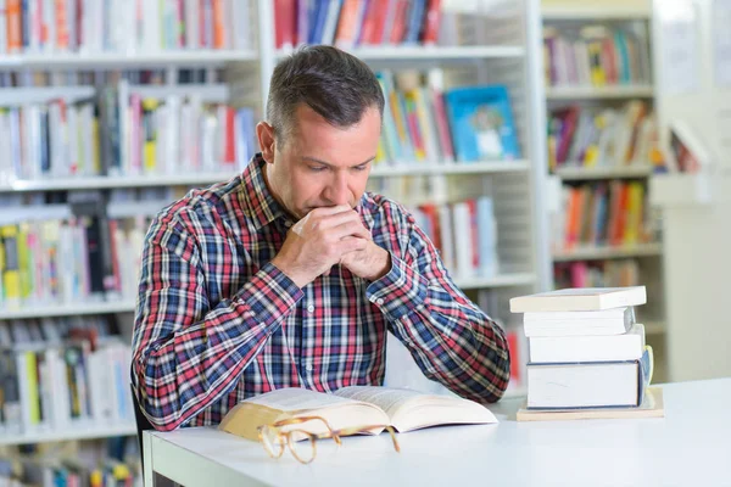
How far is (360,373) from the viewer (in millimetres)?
1936

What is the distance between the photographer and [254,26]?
3.44 m

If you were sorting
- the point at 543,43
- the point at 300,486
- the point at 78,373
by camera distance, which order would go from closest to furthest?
the point at 300,486 < the point at 78,373 < the point at 543,43

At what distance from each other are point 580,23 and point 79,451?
318cm

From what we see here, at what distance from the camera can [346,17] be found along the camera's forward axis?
357 centimetres

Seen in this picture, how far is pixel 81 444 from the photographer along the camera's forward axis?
3.46 meters

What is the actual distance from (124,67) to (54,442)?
3.89ft

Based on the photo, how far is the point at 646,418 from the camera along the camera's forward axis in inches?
63.5

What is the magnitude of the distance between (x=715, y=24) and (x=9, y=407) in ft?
8.96

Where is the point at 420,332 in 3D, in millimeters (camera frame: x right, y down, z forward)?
(92, 148, 1855)

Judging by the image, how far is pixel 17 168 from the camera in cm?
327

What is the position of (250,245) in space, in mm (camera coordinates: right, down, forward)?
(-193, 3, 1883)

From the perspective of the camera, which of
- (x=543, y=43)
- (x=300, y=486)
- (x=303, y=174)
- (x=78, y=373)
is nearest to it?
(x=300, y=486)

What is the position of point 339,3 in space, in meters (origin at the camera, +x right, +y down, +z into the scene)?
(-0.08, -0.77, 3.57)

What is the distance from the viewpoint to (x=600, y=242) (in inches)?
203

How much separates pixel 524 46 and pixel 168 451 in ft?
8.01

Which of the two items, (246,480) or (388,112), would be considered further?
(388,112)

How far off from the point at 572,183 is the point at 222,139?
7.77ft

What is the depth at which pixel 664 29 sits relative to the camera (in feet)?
14.5

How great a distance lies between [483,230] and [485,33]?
69 cm

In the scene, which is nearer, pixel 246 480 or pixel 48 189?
pixel 246 480

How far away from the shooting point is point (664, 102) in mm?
4406

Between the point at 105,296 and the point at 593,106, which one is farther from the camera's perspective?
the point at 593,106
